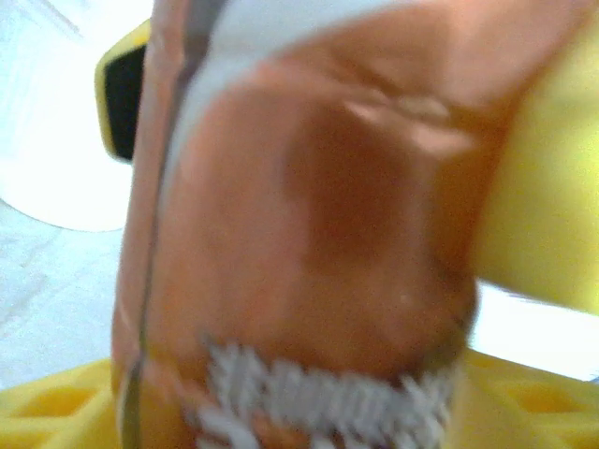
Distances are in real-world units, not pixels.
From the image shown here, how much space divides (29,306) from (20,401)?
35.8 centimetres

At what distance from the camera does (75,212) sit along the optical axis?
0.425 m

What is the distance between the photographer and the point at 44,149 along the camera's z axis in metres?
0.366

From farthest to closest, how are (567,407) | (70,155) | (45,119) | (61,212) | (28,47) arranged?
(61,212) > (70,155) > (45,119) > (28,47) > (567,407)

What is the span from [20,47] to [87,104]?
0.229 feet

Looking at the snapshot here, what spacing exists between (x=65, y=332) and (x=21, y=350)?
40 millimetres

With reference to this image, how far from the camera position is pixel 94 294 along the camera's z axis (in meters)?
0.406

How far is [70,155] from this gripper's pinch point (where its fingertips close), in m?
0.375

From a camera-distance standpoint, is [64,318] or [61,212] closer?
[64,318]

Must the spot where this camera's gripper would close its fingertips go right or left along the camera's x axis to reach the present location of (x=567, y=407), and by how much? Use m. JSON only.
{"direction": "right", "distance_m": 0.048}

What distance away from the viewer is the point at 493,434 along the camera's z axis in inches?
2.48

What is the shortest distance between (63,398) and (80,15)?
31.4 centimetres

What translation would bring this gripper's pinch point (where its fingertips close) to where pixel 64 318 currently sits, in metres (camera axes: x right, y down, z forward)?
(-0.232, 0.058, 0.273)

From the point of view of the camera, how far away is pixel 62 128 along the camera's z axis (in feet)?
1.154

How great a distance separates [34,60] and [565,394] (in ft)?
1.366

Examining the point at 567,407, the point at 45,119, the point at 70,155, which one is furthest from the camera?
the point at 70,155

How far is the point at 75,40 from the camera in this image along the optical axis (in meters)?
0.291

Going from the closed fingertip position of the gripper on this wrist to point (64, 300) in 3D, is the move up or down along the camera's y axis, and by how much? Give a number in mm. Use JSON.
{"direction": "down", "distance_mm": 43}

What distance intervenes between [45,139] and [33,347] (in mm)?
198

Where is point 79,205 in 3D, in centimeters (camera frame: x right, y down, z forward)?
(-24.6, -2.3, 41.8)

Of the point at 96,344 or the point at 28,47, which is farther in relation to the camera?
the point at 96,344

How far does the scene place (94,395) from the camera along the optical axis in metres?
0.067

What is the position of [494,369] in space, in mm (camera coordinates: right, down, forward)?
(41, 29, 75)

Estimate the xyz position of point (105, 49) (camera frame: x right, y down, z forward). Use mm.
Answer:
(-155, -145, 299)

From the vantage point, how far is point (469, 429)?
72 millimetres

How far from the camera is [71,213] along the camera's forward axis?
42.5cm

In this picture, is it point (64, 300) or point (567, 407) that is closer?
point (567, 407)
